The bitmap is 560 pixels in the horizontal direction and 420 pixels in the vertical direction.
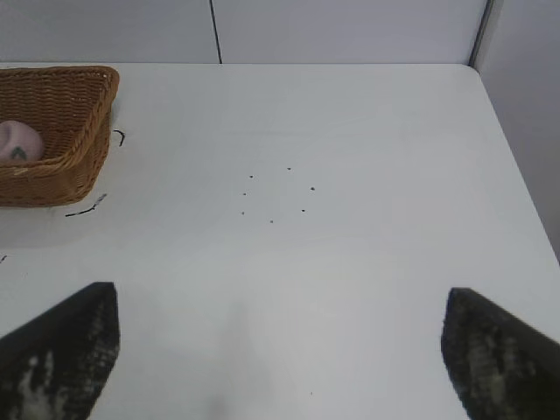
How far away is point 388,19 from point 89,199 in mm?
472

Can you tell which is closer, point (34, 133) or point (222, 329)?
point (222, 329)

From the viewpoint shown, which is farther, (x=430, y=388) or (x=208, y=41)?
(x=208, y=41)

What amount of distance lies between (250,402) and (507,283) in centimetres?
25.6

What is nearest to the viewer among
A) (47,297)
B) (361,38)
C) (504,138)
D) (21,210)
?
(47,297)

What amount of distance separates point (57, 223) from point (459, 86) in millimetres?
557

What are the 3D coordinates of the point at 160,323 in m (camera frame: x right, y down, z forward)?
(-0.108, 0.109, 0.400)

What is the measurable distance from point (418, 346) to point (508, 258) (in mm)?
139

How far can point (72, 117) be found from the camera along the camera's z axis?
22.75 inches

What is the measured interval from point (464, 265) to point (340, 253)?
0.117 metres

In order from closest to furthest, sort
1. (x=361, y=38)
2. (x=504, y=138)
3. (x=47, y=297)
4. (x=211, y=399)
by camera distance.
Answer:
(x=211, y=399), (x=47, y=297), (x=504, y=138), (x=361, y=38)

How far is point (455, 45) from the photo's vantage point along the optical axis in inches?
26.46

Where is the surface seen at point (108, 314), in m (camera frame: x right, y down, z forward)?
(-0.044, 0.028, 0.113)

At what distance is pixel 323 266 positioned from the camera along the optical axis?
43.7 cm

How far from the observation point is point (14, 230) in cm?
47.9

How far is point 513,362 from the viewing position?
0.299 ft

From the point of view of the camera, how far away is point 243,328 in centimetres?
39.4

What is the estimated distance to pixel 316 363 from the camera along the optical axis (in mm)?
371

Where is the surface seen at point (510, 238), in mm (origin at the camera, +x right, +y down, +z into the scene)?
(229, 38, 456)

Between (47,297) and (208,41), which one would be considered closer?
(47,297)

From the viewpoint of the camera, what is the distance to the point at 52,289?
428 millimetres

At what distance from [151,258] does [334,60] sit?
1.401 ft

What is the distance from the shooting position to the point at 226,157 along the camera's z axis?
0.553 meters
